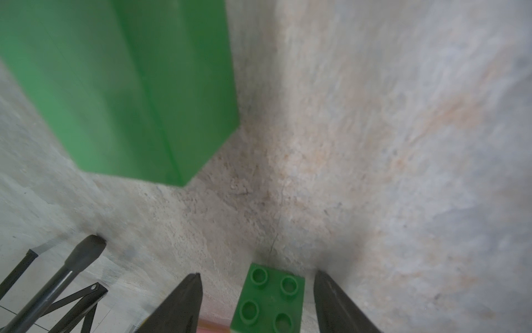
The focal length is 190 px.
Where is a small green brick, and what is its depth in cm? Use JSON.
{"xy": [270, 297], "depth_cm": 8.6}
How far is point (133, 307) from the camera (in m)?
0.32
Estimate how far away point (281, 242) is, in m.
0.09
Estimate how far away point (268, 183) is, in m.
0.07
